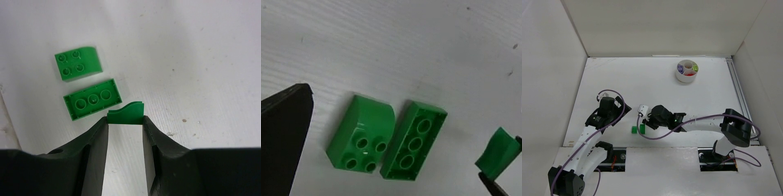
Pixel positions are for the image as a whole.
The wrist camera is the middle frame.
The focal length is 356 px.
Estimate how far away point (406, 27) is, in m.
0.249
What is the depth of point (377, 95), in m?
0.255
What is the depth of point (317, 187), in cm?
25.5
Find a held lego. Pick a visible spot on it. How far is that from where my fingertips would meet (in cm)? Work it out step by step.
Where the fingertips would meet: pixel (414, 91), depth ≈ 14.9 cm
Held lego: pixel (498, 153), depth ≈ 24.7 cm
Ahead = object depth − fingertip depth = 24.7 − 14.9 = 9.8 cm
Right of the fingertips ≈ 5.4 cm
Down from the fingertips ≈ 5.4 cm
Straight-line distance = √(ahead² + right² + down²) = √(9.8² + 5.4² + 5.4²) = 12.4 cm
